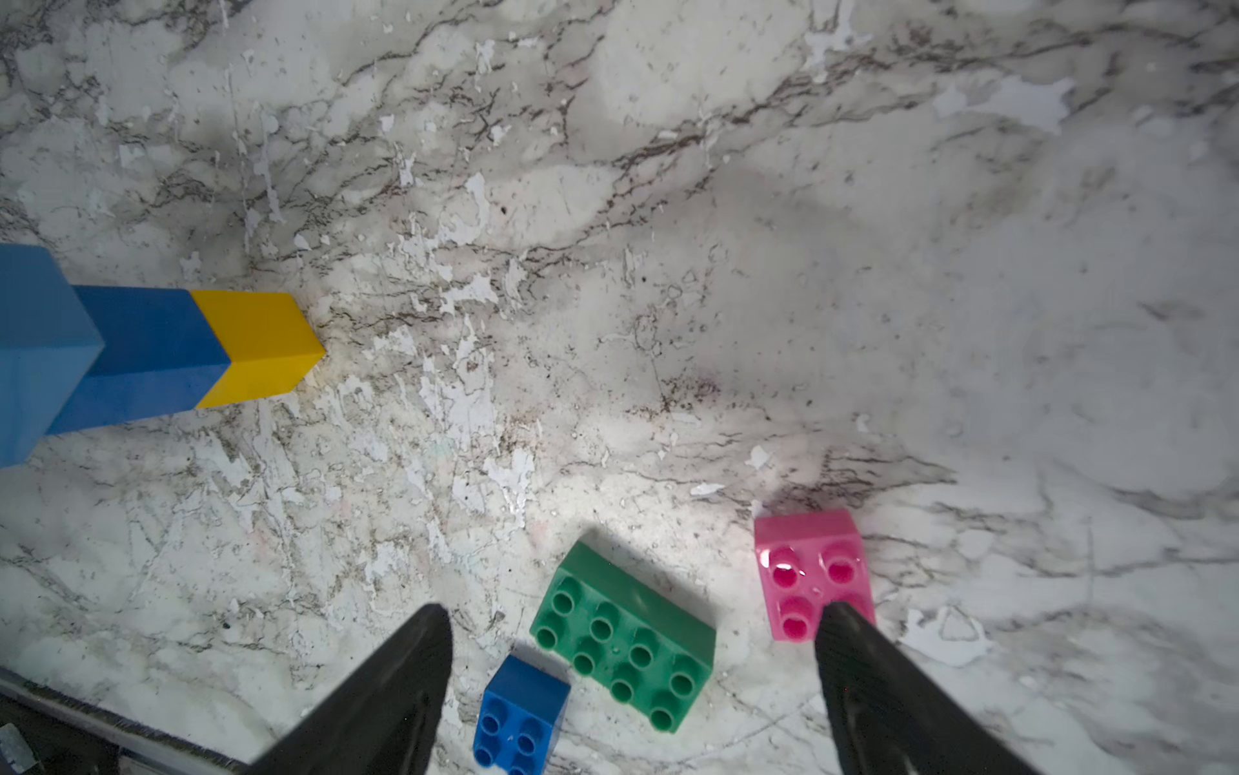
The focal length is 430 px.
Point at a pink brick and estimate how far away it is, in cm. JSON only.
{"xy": [810, 550], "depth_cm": 13.3}
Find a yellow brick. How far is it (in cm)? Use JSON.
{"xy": [260, 327], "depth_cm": 17.9}
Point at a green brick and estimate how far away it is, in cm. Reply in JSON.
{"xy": [626, 636], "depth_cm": 15.7}
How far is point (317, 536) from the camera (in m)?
0.21
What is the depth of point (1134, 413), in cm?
12.3
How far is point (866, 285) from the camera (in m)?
0.14
